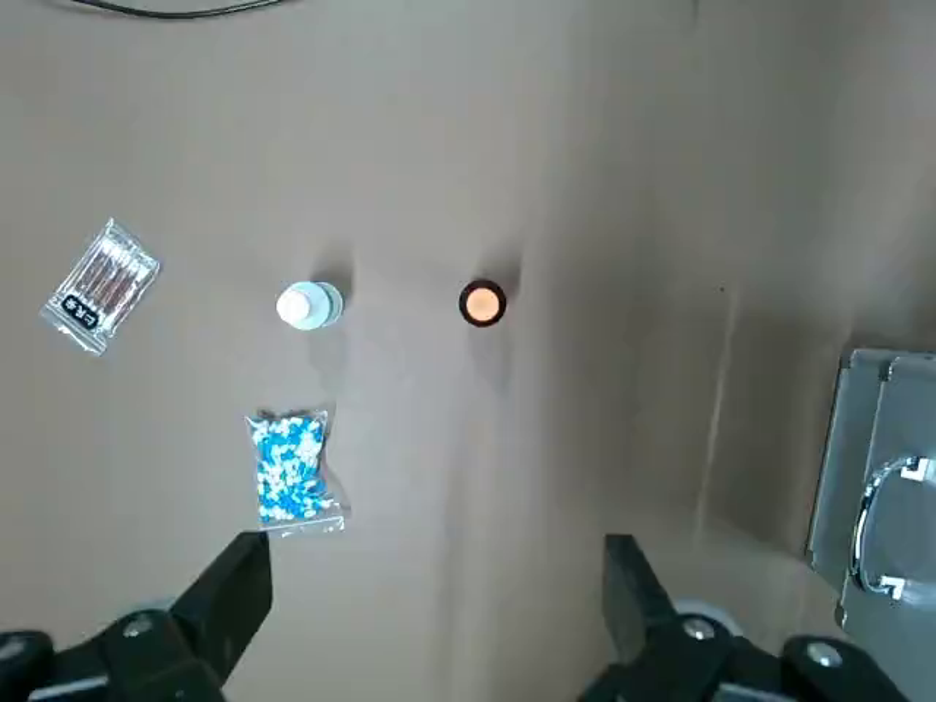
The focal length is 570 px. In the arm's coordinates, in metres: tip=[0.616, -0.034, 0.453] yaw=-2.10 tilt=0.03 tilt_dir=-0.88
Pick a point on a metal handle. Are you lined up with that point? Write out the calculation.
Metal handle: pixel (911, 467)
Spot straight below the gripper: (465, 365)
Gap right in the image: about 0.339 m
Gap up in the image: about -0.058 m
Image right, in the arm's axes = (cos(yaw), sin(yaw)) = (cos(-2.10), sin(-2.10)) = (-0.505, -0.863)
Image up, in the arm's axes = (-sin(yaw), cos(yaw)) = (0.863, -0.505)
Move = gap right * image right + gap up * image up = 0.339 * (-0.505, -0.863) + (-0.058) * (0.863, -0.505) = (-0.221, -0.263) m
New position = tip + move = (0.616, -0.034) + (-0.221, -0.263) = (0.395, -0.297) m
Length of the move = sqrt((-0.221)^2 + (-0.263)^2) = 0.344 m
Lined up (within 0.02 m)? 0.344 >= 0.02, so no
